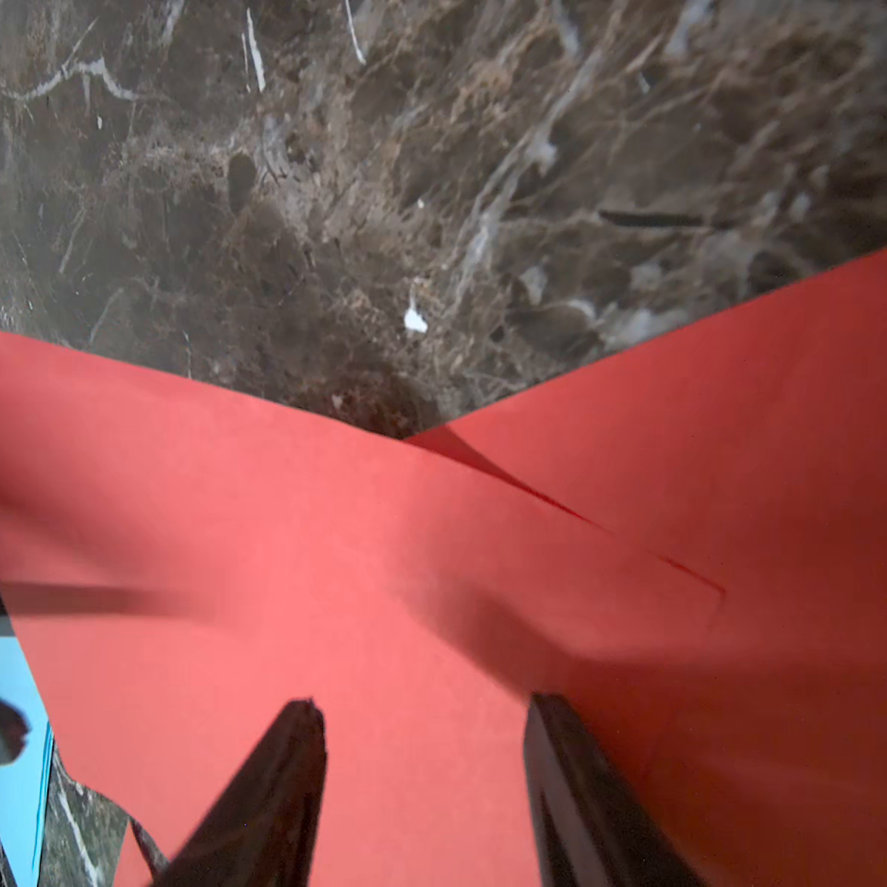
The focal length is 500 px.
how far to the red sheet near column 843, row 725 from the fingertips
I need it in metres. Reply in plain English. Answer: Straight-line range from the fingertips to the red sheet near column 843, row 725: 0.065m.
